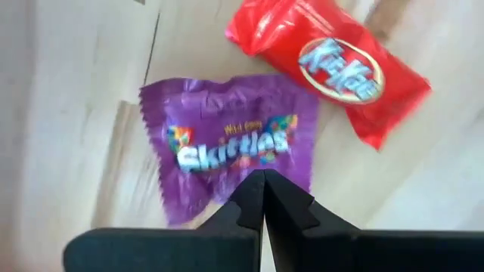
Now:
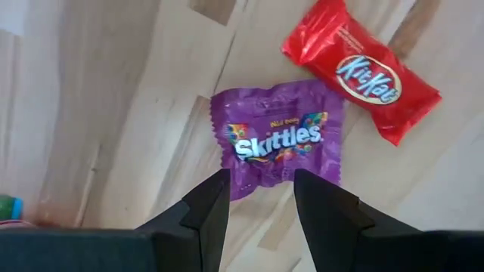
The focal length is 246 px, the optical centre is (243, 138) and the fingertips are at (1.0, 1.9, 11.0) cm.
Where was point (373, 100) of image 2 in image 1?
[347, 96]
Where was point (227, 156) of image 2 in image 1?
[167, 169]
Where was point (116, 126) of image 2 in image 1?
[13, 147]
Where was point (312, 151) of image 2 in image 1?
[277, 160]
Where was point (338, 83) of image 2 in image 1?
[302, 76]
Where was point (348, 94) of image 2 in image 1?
[316, 90]
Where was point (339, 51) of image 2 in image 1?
[300, 34]
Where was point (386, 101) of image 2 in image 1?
[364, 97]
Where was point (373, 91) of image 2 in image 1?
[346, 83]
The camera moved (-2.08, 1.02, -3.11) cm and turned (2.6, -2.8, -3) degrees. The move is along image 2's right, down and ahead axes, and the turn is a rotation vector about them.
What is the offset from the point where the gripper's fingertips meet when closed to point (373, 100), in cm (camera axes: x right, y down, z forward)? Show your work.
Same point in image 1: (347, 96)
Lens distortion: small
Corrected for the turn = (347, 96) rotated by (-2.6, 2.8, 3) degrees = (363, 112)
Disparity in y = 112 − 100 = 12 px
Pixels from centre = 112 − 138 = -26 px
Depth = (focal length × move down − pixels from centre × move ahead) / disparity = (246 × 1.02 − (-26) × (-3.11)) / 12 = (250.92 − 80.86) / 12 = 170.06 / 12 = 14.2 cm
Right of the camera = (x − centre x) × depth / focal length = (373 − 243) × 14.2 / 246 = 7.5 cm
Down from the camera = (y − centre y) × depth / focal length = (100 − 138) × 14.2 / 246 = -2.2 cm
Offset = (right, down, depth) − fingertips = (7.5, -2.2, 14.2) − (1.0, 1.9, 11.0) = (6.5, -4.1, 3.2) cm
Between the fingers? no
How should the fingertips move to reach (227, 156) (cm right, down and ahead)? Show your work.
Same point in image 1: (167, 169)
Lens distortion: small
Corrected for the turn = (167, 169) rotated by (-2.6, 2.8, 3) degrees = (178, 176)
Disparity in x = 178 − 227 = -49 px
Pixels from centre = 178 − 243 = -65 px
Depth = (focal length × move right − pixels from centre × move ahead) / disparity = (246 × (-2.08) − (-65) × (-3.11)) / (-49) = (-511.68 − 202.15) / (-49) = -713.83 / (-49) = 14.6 cm
Right of the camera = (x − centre x) × depth / focal length = (227 − 243) × 14.6 / 246 = -0.9 cm
Down from the camera = (y − centre y) × depth / focal length = (156 − 138) × 14.6 / 246 = 1.1 cm
Offset = (right, down, depth) − fingertips = (-0.9, 1.1, 14.6) − (1.0, 1.9, 11.0) = (-1.9, -0.8, 3.6) cm
Between the fingers? no
